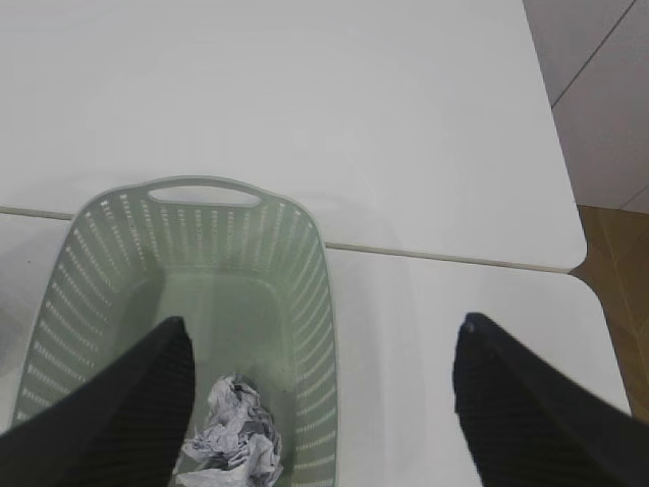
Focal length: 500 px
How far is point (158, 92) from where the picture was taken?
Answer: 46.7 centimetres.
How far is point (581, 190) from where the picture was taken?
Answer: 138.3 centimetres.
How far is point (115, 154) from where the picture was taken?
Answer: 42.6 centimetres.
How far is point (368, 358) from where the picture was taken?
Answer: 37.7 centimetres.
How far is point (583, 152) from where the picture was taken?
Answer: 123.4 centimetres.
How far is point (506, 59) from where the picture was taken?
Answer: 58.0 centimetres.
